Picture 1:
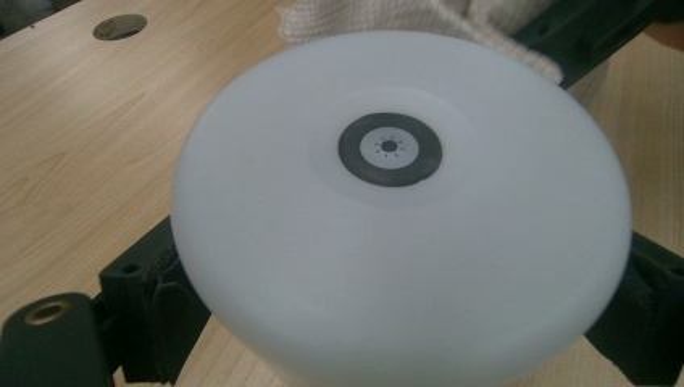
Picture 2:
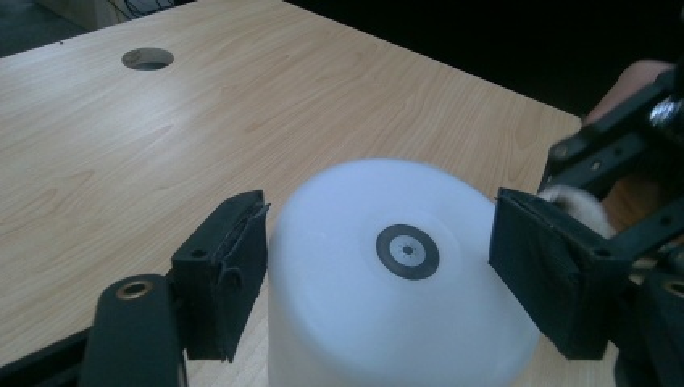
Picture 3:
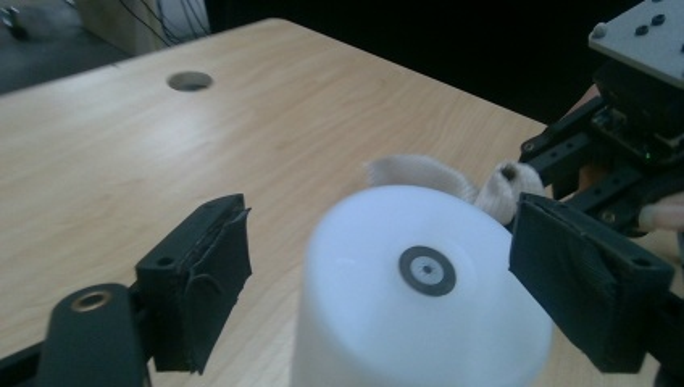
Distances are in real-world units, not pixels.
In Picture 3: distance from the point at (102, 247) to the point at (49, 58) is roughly 1.678 m
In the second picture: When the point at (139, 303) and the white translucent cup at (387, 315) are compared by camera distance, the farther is the white translucent cup at (387, 315).
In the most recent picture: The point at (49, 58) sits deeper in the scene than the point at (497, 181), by 1.234 m.
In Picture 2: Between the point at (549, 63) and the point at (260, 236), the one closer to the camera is the point at (260, 236).
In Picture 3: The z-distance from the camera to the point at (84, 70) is 1.386 m.
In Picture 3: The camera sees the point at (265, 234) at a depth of 0.264 m.
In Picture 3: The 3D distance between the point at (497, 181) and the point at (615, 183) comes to 0.062 m.
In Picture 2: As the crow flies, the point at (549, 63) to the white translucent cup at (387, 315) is 0.560 m.
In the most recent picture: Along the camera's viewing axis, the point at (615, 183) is 0.183 m out.
